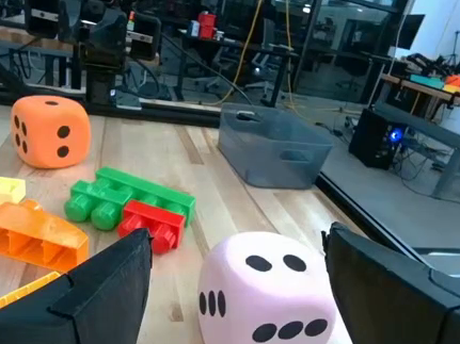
Q1. For alignment with the pink die at <262, 301>, how should the TCP move sideways and vertically in the tool frame?
1. left by 2.0 cm / up by 8.5 cm 2. right by 2.0 cm / down by 8.5 cm 3. left by 2.0 cm / down by 8.5 cm 4. right by 2.0 cm / up by 8.5 cm
A1. 2. right by 2.0 cm / down by 8.5 cm

Q2. Along the line the hand is pointing, how far ahead of the fingertips does the pink die at <262, 301> lie?
1. 15.1 cm 2. 7.9 cm
A2. 2. 7.9 cm

